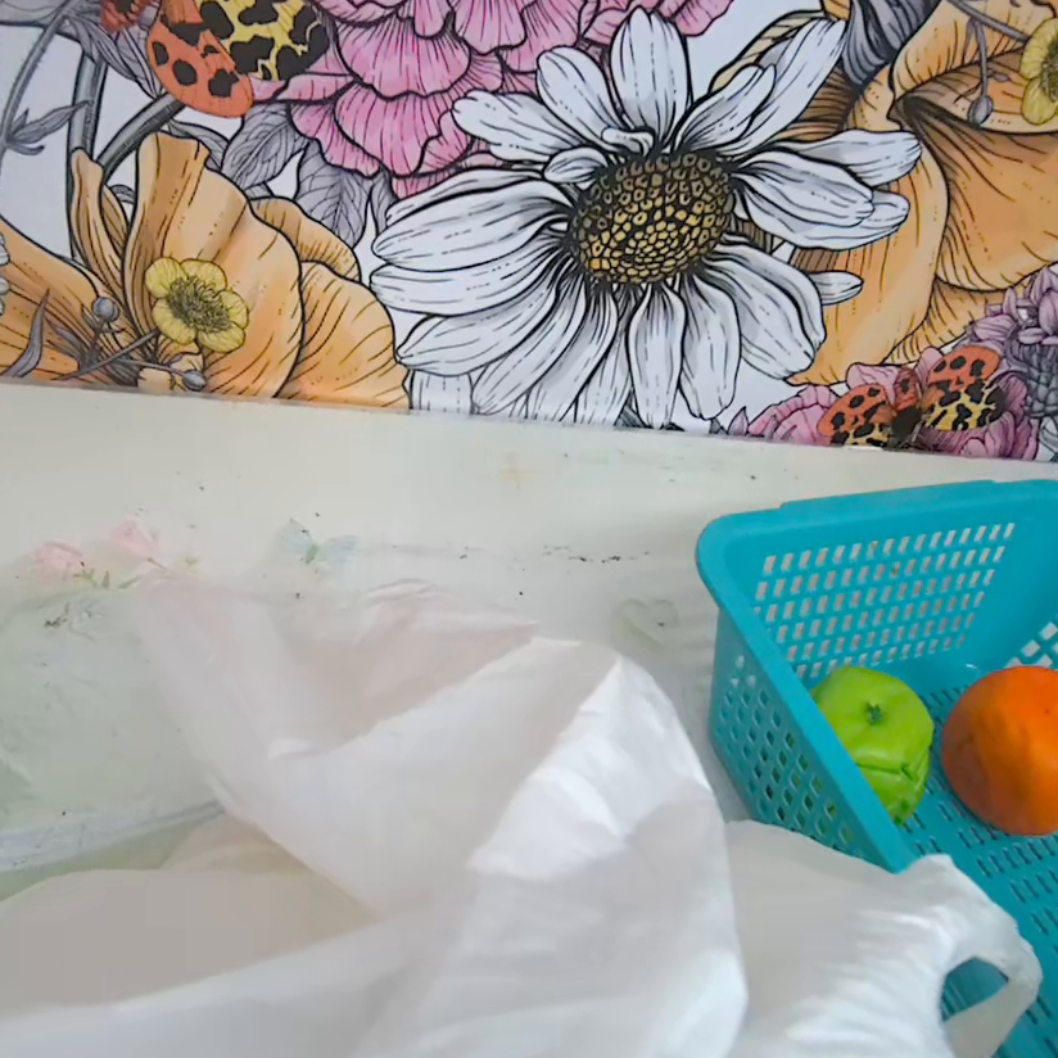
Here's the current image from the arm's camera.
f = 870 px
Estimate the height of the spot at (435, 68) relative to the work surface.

~18.8 cm.

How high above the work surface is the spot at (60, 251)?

~6.6 cm.

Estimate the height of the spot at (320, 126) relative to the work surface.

~15.2 cm.

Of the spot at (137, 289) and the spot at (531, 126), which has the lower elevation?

The spot at (137, 289).

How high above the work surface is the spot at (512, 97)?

~18.0 cm.

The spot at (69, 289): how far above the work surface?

~4.3 cm.

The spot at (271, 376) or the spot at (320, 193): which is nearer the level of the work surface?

The spot at (271, 376).

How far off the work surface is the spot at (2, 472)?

~0.0 cm.

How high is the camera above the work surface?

~34.4 cm.

